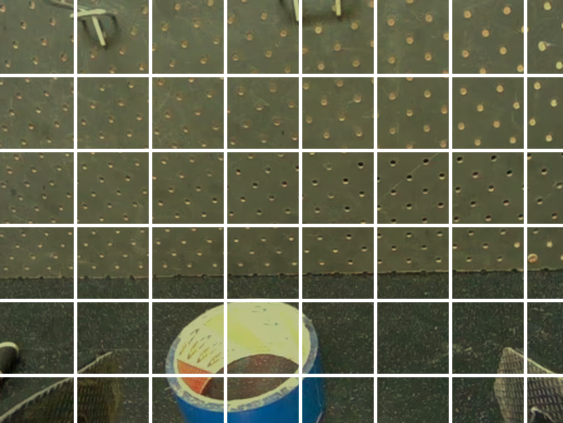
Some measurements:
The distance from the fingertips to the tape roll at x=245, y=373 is 21.0 cm.
